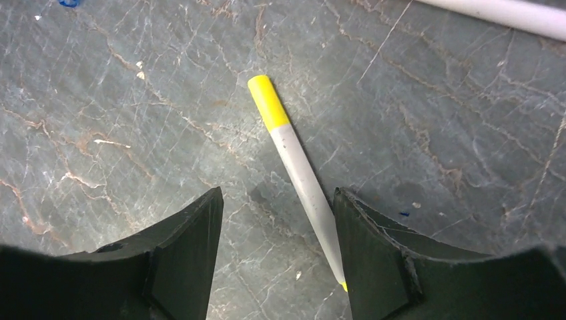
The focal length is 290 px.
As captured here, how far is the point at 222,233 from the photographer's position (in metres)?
0.18

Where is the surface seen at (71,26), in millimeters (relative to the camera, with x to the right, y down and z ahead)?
(-154, -98, 209)

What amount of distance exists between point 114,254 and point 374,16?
0.485ft

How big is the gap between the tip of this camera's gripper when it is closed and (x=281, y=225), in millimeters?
25

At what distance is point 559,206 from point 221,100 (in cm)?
17.3

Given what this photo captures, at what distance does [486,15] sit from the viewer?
0.405 ft

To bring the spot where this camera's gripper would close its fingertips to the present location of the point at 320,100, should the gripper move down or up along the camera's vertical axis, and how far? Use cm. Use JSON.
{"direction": "up", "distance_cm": 4.9}

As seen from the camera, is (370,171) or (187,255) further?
(370,171)

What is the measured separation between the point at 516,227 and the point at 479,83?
0.220 feet

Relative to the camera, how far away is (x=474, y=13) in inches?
4.91

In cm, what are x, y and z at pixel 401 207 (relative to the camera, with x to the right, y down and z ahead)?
(6.0, 2.3, 14.4)

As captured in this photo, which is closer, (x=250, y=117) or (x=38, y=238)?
(x=250, y=117)

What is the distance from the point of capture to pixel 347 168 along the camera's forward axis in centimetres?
15.2

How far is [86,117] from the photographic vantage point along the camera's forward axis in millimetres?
209

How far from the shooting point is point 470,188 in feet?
0.44

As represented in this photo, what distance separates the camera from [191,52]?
6.99 inches

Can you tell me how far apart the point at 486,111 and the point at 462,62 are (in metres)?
0.03

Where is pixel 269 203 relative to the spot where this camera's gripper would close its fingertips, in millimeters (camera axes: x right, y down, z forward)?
(-5, 8, 17)

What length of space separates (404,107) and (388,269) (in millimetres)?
92

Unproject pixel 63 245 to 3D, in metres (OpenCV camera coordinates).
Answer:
(-0.171, 0.067, 0.225)

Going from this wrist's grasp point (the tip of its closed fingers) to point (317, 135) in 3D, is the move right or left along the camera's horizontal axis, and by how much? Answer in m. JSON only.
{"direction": "right", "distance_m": 0.021}

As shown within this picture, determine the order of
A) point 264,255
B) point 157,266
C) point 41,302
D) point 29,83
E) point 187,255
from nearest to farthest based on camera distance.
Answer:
point 41,302
point 157,266
point 187,255
point 264,255
point 29,83

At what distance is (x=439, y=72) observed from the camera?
13.5 cm

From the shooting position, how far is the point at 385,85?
0.470 feet

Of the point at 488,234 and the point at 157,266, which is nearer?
the point at 157,266

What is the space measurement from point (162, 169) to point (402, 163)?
14.6cm

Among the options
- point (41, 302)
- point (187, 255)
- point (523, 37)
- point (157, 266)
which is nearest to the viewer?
point (41, 302)
